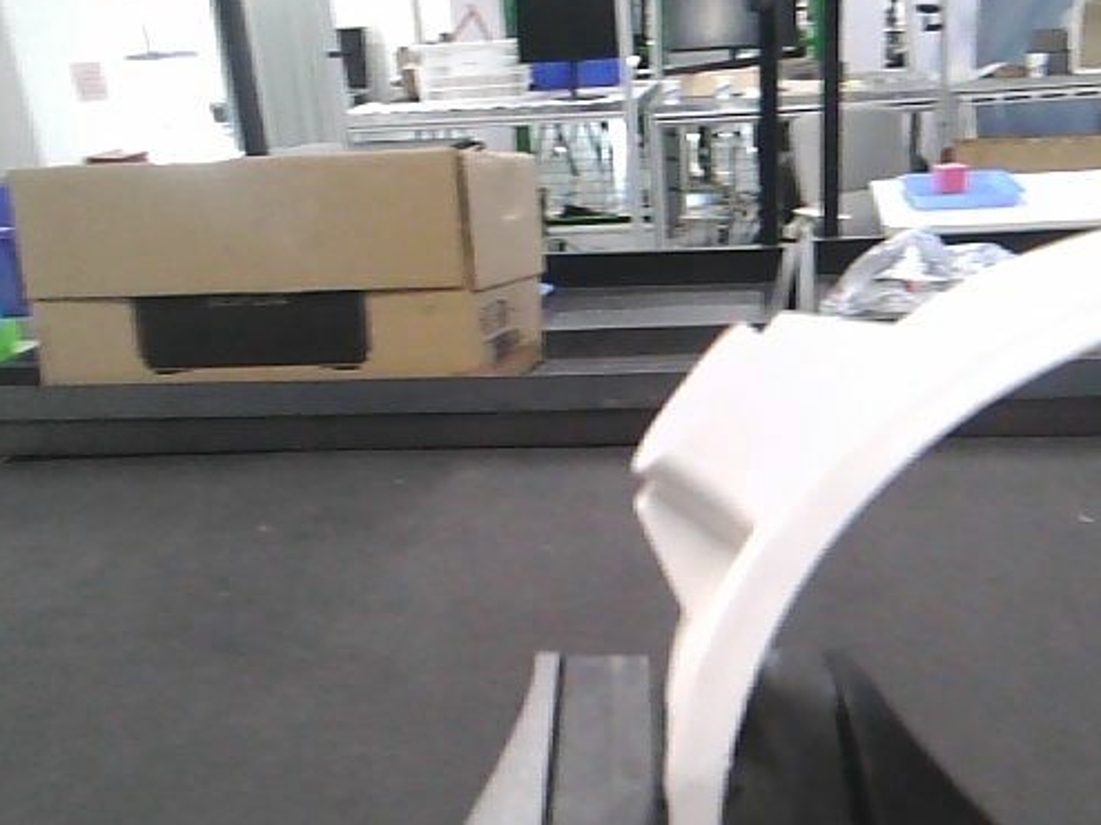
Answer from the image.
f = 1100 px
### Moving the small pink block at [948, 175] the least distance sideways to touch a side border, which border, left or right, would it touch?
Right.

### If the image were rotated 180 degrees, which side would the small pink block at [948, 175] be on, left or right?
Left.

